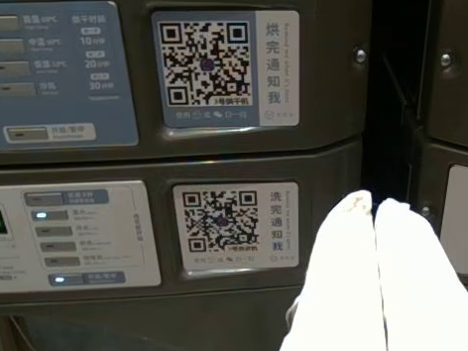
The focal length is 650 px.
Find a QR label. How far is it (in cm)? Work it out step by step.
Pixel: (236, 217)
Edge pixels: (178, 229), (297, 226)
Apparent span = √((297 − 178)² + (229 − 226)²) = 119 px
Actual span ≈ 10.0 cm
Distance from the camera = focal length × actual span / apparent span = 650 × 10.0 / 119 = 54.6 cm
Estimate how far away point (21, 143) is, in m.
0.478
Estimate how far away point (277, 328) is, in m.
0.630
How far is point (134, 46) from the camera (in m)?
0.448
